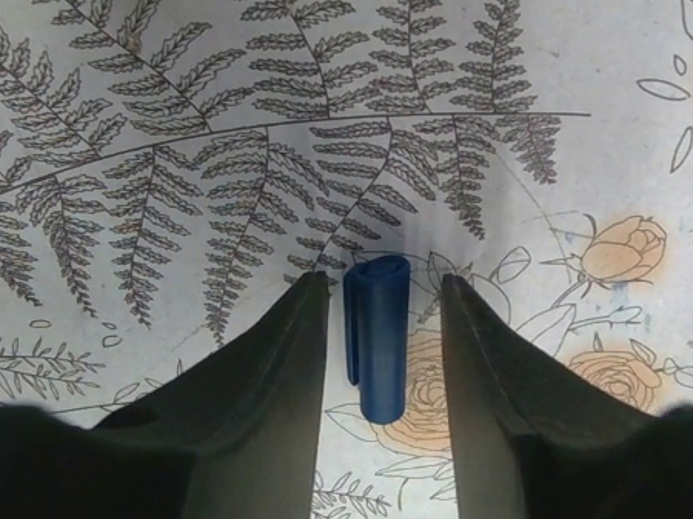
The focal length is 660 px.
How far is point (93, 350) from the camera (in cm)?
15.9
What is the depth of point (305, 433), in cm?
11.7
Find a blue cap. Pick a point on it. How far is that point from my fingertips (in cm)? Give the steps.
Where the fingertips would meet: at (386, 289), depth ≈ 14.9 cm
Blue cap: at (376, 353), depth ≈ 14.7 cm
Ahead = object depth - fingertip depth = 14.7 - 14.9 = -0.2 cm
Right of the fingertips ≈ -0.2 cm
Down from the fingertips ≈ 1.4 cm
Total distance = √(ahead² + right² + down²) = √((-0.2)² + (-0.2)² + 1.4²) = 1.4 cm
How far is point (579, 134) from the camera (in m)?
0.136
